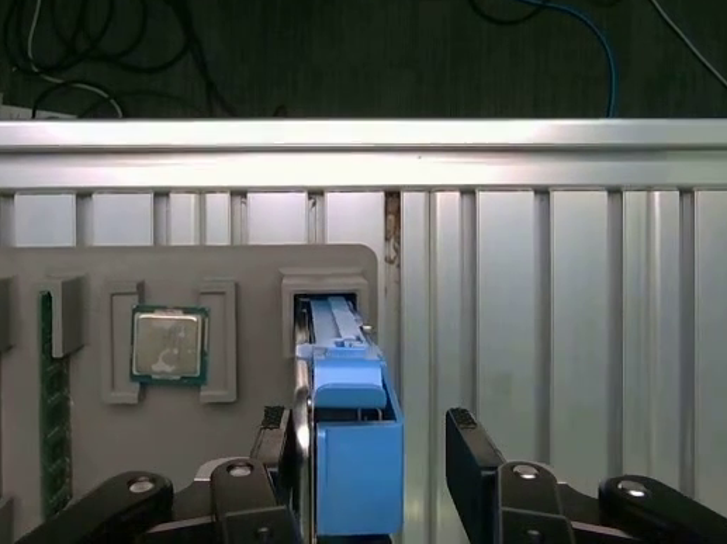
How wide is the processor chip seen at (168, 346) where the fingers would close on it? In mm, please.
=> 37mm.
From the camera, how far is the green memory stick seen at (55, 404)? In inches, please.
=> 10.3in.
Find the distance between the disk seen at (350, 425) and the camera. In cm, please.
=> 13.2cm.
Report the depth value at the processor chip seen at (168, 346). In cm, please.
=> 26.7cm.
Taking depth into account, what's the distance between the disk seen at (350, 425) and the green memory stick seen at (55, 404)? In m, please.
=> 0.191m.
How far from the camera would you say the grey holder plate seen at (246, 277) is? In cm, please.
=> 27.9cm.
